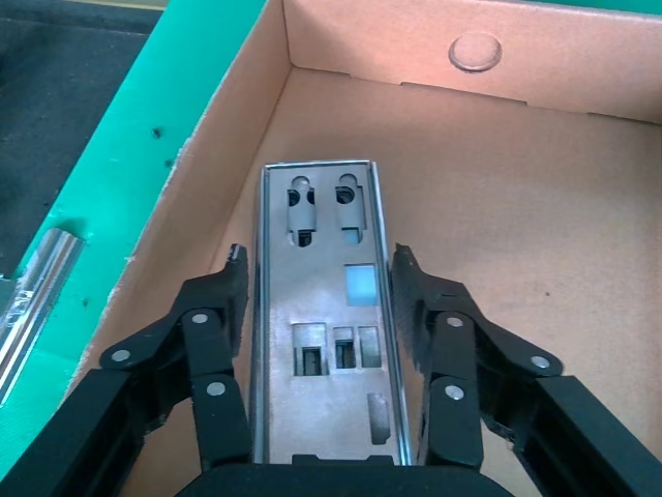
[request] Which one's further back, the point at (581, 345) or the point at (471, 75)?
[A] the point at (581, 345)
[B] the point at (471, 75)
[reply] [B] the point at (471, 75)
[request] the depth at the point at (122, 202)?
[A] 16 inches
[B] 8 inches
[C] 4 inches
[reply] [B] 8 inches
[request] depth of the point at (174, 107)
[A] 7 inches
[B] 9 inches
[C] 13 inches
[D] 5 inches
[reply] [B] 9 inches
[request] Is the point at (170, 133) nearer to the camera than the point at (72, 122), or the other way round?
[A] the point at (72, 122)
[B] the point at (170, 133)
[reply] [B] the point at (170, 133)
[request] Estimate the true distance between the point at (468, 126) and the point at (122, 202).
[A] 32 inches
[B] 7 inches
[C] 15 inches
[reply] [B] 7 inches
